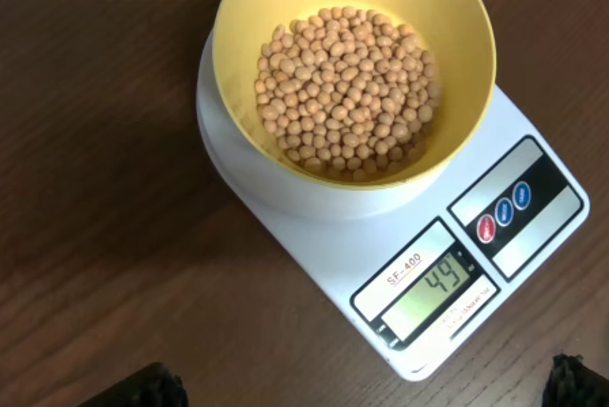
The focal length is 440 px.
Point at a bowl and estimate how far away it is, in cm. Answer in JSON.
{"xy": [442, 12], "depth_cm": 21.0}
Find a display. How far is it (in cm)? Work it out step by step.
Pixel: (446, 278)
Edges: (391, 328), (460, 264)
Span in pixels = √((460 − 391)² + (328 − 264)²) = 94 px
True span ≈ 5.2 cm
Depth = focal length × true span ÷ span in pixels = 440 × 5.2 ÷ 94 = 24.3 cm
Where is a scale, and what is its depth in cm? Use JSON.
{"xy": [419, 266], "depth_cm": 24.1}
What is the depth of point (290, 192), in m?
0.21
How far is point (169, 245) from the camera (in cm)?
25.0
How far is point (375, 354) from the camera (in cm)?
25.4
